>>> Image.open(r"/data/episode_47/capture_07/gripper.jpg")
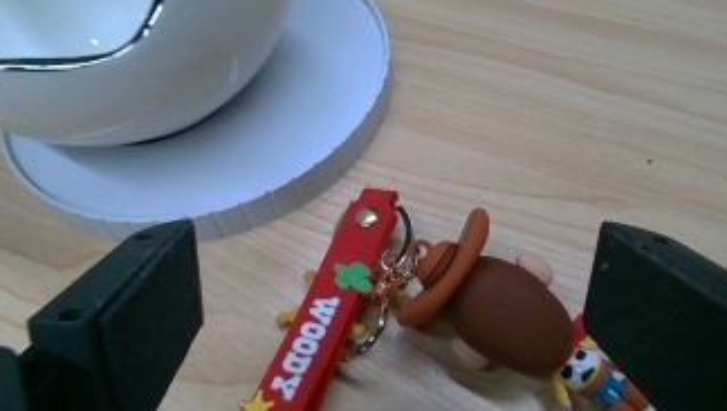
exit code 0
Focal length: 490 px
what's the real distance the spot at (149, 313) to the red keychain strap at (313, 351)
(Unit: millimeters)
About 70 mm.

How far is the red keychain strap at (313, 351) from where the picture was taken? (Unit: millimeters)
About 137 mm.

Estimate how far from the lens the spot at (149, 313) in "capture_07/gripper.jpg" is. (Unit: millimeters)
About 75 mm.

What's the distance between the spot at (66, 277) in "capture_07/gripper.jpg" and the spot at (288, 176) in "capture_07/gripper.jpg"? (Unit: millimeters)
About 88 mm.

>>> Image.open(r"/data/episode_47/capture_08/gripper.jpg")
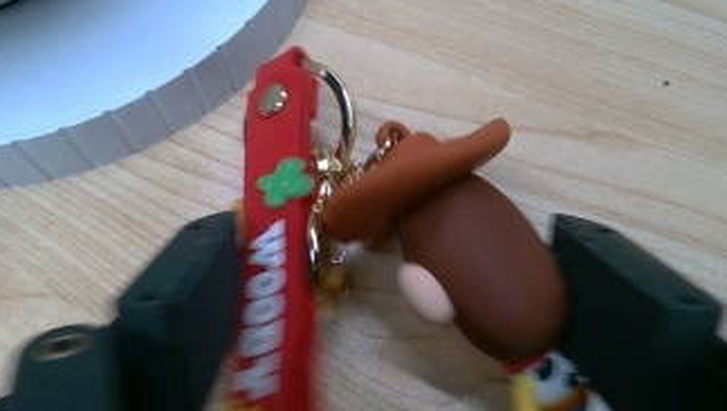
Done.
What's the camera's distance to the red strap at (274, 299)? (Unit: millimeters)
About 82 mm.

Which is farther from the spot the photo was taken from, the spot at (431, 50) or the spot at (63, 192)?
The spot at (431, 50).

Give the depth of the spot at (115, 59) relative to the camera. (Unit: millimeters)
About 116 mm.

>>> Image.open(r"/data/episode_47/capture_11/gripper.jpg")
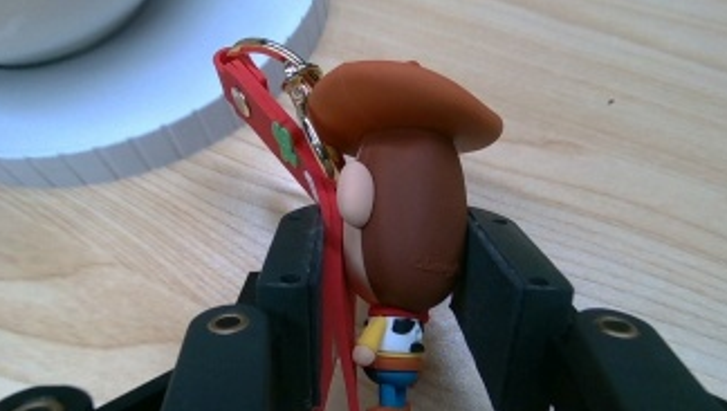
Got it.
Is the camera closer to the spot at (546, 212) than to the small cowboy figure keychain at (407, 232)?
Nope.

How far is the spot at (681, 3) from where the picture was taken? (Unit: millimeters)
About 188 mm.

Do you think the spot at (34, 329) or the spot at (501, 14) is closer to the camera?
The spot at (34, 329).

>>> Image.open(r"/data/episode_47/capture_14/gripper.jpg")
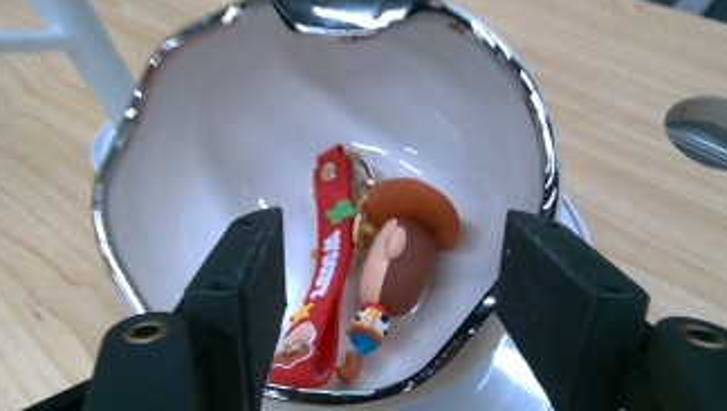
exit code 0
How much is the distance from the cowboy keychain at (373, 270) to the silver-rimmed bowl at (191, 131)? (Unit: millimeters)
About 82 mm.

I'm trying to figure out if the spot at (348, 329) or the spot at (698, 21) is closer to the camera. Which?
The spot at (348, 329).

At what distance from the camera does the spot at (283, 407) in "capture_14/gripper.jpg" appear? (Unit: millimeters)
About 124 mm.

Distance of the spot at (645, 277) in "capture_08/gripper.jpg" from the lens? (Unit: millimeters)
About 67 mm.

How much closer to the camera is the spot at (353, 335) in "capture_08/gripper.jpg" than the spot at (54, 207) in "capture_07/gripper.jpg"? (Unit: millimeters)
72 mm.

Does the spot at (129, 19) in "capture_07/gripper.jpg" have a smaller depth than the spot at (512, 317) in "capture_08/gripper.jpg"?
Nope.

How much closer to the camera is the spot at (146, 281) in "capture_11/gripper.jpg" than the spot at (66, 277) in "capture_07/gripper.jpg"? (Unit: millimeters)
37 mm.

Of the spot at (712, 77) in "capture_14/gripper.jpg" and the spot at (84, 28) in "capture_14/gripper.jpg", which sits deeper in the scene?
The spot at (712, 77) in "capture_14/gripper.jpg".

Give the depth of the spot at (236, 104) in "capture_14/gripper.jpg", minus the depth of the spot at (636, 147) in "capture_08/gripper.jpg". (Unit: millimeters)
58 mm.

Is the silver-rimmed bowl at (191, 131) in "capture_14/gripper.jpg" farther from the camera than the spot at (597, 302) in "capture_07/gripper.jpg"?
Yep.

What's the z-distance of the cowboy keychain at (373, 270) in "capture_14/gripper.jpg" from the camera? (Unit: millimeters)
About 164 mm.

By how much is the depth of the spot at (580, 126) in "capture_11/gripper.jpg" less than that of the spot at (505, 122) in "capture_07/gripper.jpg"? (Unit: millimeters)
42 mm.

